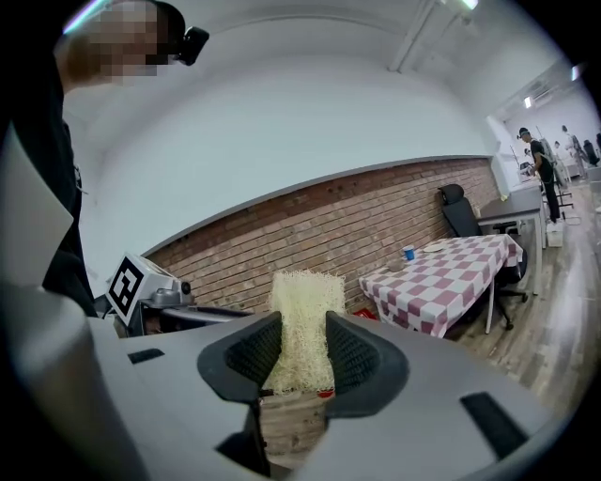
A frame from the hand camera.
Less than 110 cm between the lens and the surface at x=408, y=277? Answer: Yes.
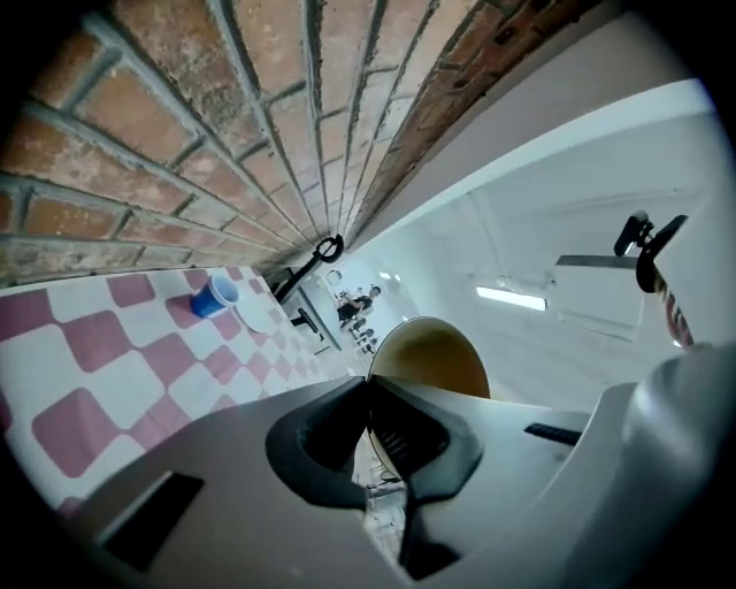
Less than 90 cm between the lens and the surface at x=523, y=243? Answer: No.
